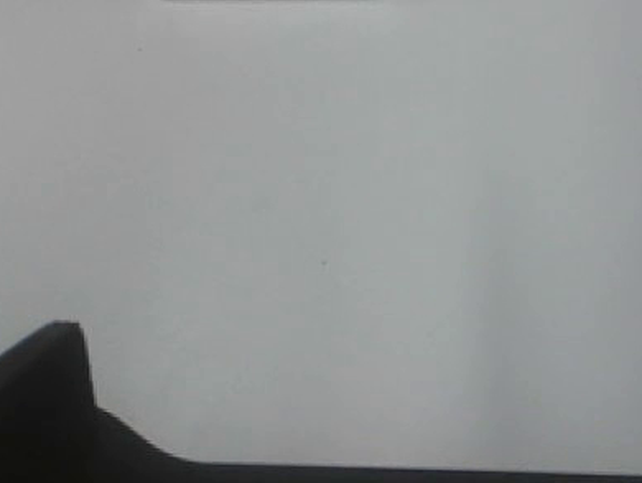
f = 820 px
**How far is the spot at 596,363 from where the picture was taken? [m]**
0.36 metres

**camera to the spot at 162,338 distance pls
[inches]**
15 inches

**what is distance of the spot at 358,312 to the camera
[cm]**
37 centimetres

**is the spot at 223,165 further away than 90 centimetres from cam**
no

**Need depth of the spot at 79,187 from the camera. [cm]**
39 centimetres

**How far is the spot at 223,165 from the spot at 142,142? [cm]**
4 centimetres

